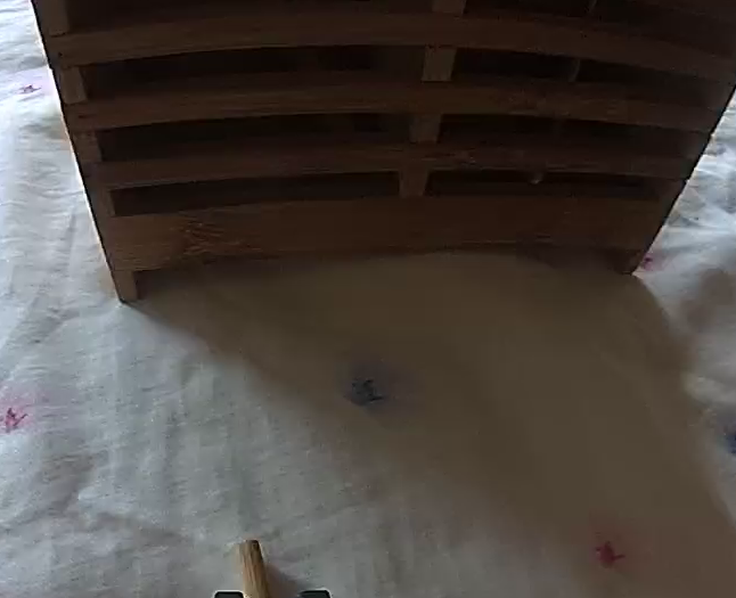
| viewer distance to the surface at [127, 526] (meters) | 0.13 |
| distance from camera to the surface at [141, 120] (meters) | 0.13 |
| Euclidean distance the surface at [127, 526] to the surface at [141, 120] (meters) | 0.08 |
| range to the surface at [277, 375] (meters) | 0.15 |
